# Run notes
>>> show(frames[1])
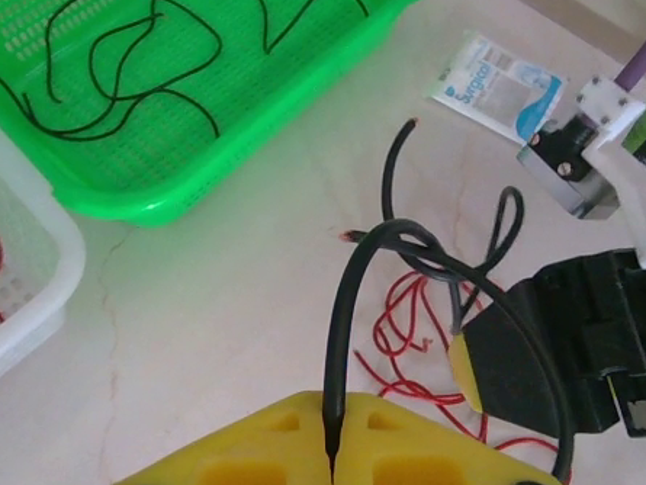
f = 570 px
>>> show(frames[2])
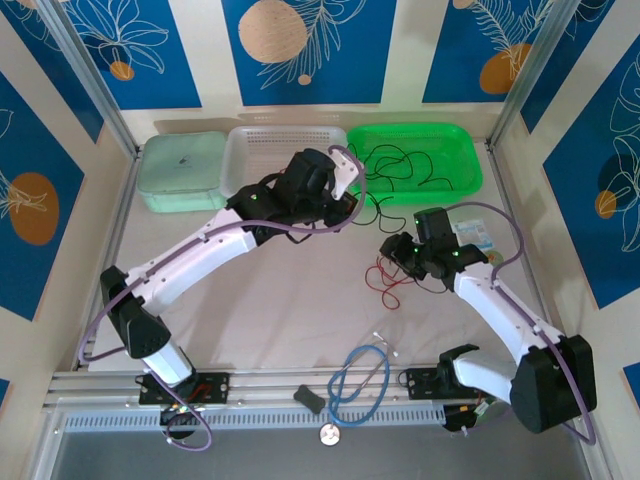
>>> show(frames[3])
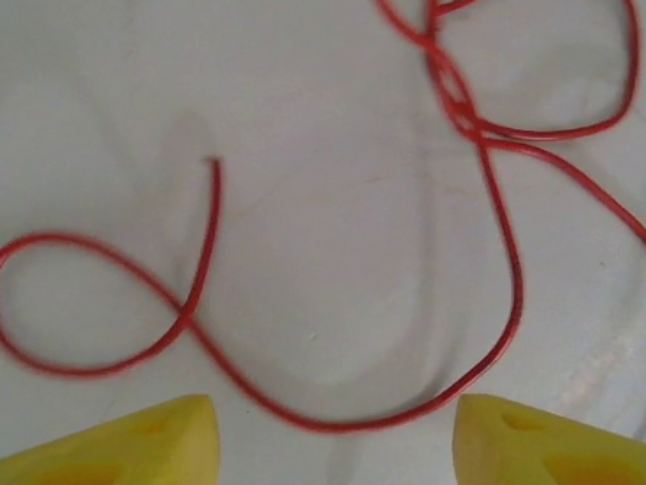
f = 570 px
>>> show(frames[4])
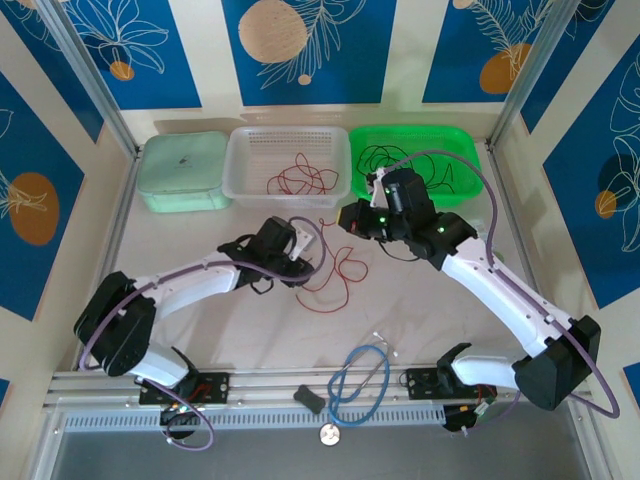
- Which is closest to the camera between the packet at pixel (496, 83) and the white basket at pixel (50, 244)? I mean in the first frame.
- The white basket.
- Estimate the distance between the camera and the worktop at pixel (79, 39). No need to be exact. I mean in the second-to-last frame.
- 17cm.
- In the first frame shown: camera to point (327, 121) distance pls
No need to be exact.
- 48cm.
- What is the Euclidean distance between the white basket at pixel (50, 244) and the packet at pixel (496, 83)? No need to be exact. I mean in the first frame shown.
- 39cm.
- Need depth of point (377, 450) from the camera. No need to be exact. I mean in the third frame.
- 17cm.
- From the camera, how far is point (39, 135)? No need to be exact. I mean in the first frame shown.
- 45cm.
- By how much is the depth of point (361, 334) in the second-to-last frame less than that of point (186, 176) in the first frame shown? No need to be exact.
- 17cm.
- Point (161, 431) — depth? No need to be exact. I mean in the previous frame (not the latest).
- 8cm.
